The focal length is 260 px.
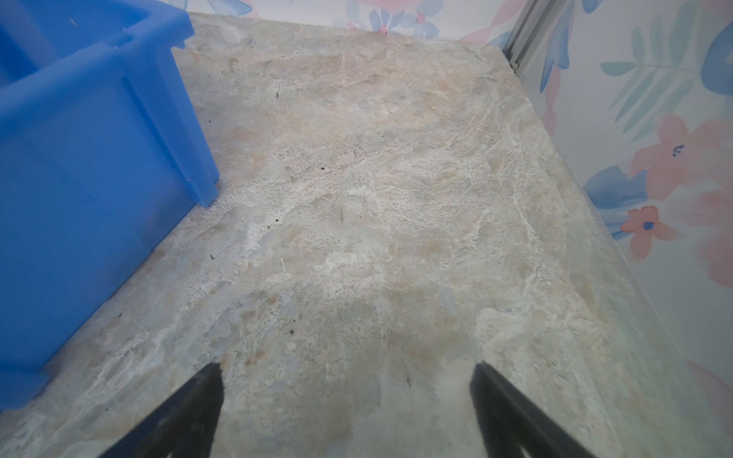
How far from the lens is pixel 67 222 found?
0.117 meters

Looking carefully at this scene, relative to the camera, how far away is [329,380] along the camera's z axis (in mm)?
158

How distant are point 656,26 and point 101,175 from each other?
1.567ft

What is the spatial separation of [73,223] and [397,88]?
0.310 m

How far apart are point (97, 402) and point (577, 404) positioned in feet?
0.924

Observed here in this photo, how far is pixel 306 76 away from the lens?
30.5 centimetres

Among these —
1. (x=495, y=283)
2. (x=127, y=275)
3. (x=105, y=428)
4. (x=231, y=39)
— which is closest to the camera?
(x=105, y=428)

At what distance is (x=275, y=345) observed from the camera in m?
0.163

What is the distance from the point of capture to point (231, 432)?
13.8 centimetres

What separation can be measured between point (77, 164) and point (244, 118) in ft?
0.539

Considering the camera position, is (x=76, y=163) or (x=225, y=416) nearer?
(x=76, y=163)

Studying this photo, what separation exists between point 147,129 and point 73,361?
0.132m

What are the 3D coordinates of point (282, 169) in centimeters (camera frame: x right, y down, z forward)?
(-7.7, -5.1, 23.2)

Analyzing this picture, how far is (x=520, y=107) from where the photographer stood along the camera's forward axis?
0.334 metres

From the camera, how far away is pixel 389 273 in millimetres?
199

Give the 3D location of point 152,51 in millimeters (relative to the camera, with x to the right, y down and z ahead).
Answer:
(-101, -79, 116)

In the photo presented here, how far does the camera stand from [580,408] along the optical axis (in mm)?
174

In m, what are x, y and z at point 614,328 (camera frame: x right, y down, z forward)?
(0.180, 0.068, 0.206)

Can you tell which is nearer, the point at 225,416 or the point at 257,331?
the point at 225,416

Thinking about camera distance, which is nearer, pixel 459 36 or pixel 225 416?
pixel 225 416

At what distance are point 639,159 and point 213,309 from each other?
0.419m

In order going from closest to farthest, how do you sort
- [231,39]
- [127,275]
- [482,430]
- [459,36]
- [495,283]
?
1. [482,430]
2. [127,275]
3. [495,283]
4. [231,39]
5. [459,36]

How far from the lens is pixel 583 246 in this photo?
0.240 m
